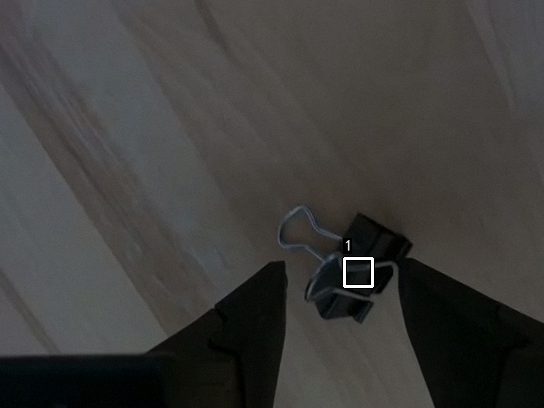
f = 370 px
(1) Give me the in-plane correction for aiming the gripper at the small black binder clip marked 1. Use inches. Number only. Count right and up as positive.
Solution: (+0.3, -0.2)
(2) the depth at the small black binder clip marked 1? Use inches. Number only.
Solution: 4.6
